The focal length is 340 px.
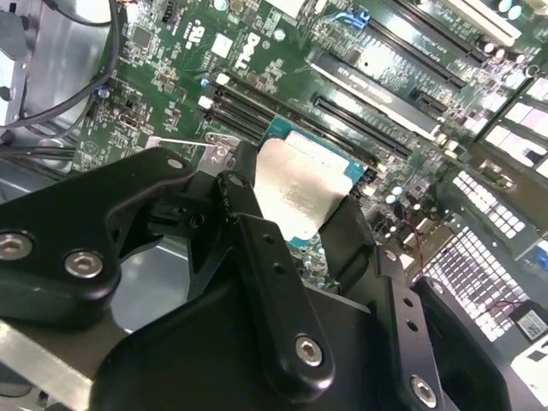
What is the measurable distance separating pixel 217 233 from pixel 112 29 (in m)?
0.209

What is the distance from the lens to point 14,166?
0.307 metres

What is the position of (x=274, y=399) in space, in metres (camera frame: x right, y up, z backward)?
(0.000, -0.034, -0.059)

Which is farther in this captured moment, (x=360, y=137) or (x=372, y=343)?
(x=360, y=137)

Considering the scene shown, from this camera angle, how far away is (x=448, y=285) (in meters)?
0.262

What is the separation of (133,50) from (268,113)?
109 millimetres

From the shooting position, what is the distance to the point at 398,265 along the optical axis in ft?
0.380

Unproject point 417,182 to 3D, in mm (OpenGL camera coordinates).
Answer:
(127, 18, -296)

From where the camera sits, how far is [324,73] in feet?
0.618

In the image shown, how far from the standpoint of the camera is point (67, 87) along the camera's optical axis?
27.2cm

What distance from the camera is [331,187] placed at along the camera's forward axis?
0.143 m

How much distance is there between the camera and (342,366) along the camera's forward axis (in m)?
0.071

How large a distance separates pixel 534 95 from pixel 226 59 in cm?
22.6

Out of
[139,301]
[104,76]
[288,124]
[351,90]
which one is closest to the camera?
[288,124]

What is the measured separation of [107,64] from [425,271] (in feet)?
0.982

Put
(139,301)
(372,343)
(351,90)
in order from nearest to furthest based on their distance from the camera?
(372,343), (351,90), (139,301)

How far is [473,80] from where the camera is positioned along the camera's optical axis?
0.830ft

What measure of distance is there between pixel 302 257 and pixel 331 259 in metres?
0.199

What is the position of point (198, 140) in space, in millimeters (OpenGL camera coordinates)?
(-61, 52, -280)

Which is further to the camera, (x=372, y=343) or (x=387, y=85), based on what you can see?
(x=387, y=85)

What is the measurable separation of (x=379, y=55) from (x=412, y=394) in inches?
9.34

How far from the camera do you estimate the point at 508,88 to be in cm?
25.5

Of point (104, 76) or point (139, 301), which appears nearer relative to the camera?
point (104, 76)
